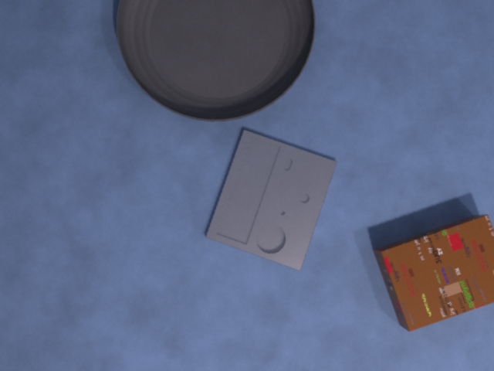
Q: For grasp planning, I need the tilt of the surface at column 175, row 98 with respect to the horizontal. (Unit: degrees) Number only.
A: 25
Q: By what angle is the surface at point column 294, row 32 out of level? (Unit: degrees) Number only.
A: 22
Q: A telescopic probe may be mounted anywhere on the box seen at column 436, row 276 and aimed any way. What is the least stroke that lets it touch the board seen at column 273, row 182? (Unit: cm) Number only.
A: 8.6
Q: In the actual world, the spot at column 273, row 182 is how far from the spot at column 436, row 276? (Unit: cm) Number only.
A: 24.5
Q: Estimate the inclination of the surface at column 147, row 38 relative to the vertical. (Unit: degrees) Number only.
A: 72
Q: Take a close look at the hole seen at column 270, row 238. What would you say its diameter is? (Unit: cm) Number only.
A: 4.0
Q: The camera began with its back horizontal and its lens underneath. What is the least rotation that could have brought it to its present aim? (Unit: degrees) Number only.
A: 5
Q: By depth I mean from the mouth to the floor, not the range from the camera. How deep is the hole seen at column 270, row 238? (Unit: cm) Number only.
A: 0.7
